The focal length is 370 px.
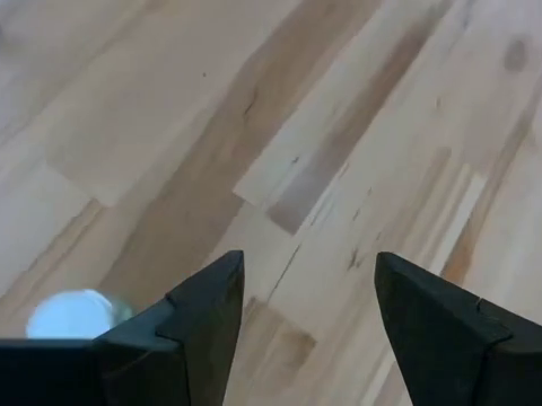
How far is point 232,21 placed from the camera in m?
0.23

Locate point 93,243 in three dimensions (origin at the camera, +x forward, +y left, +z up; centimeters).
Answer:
(18.9, 9.1, -2.0)

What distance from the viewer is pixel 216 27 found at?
0.757ft

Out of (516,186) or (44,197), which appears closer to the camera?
(44,197)

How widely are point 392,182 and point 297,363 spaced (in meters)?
0.12

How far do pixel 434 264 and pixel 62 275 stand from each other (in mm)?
206

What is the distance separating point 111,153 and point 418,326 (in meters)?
0.18

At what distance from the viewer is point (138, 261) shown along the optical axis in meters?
0.19

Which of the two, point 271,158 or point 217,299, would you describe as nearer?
point 217,299

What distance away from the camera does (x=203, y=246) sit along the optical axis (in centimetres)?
19.8

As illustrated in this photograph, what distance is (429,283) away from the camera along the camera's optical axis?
8.2cm

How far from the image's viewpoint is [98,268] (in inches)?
7.33

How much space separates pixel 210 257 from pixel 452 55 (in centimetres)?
22.3

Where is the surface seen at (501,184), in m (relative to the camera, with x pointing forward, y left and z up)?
(0.242, -0.157, 0.013)

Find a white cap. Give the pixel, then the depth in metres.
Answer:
(78,314), 0.125 metres

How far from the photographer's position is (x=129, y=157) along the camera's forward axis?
0.663 feet

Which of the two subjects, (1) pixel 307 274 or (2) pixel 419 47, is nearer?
(1) pixel 307 274

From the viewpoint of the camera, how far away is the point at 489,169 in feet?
0.80
